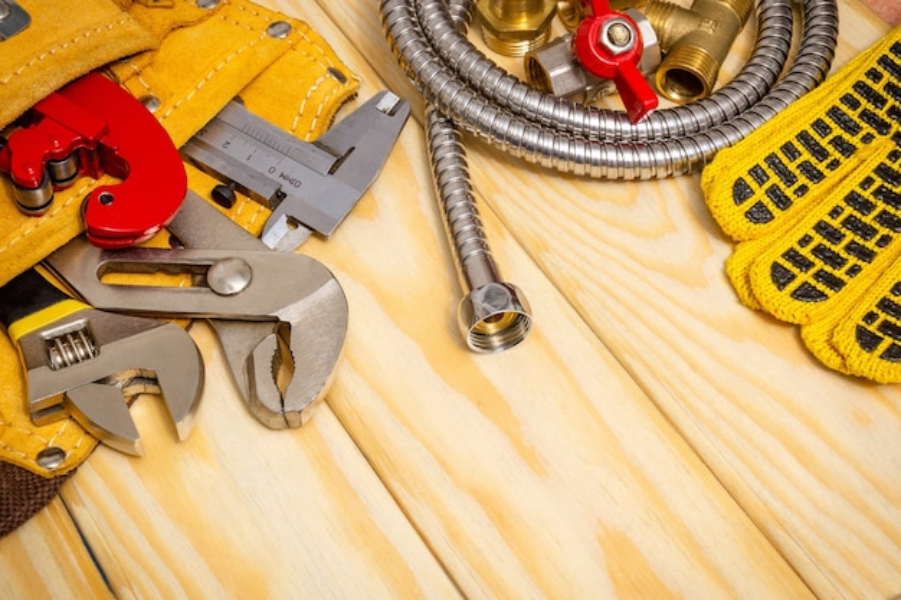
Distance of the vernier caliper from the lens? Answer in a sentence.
Measured from the camera, the vernier caliper is 499 millimetres away.
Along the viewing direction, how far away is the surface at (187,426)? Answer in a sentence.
The depth of the surface at (187,426) is 458 millimetres.
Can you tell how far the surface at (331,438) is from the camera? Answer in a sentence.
The estimated depth of the surface at (331,438) from the camera is 468 millimetres.
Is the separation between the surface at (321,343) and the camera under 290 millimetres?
No
